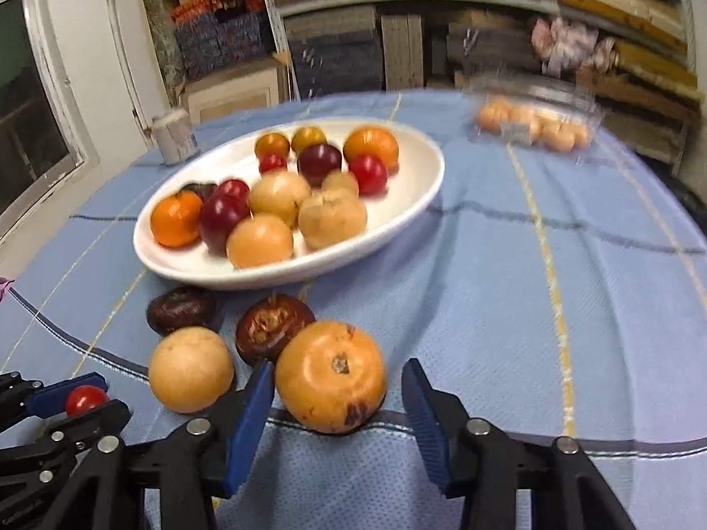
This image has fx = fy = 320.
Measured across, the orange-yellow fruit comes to 4 cm.
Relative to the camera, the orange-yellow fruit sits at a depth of 11 cm.
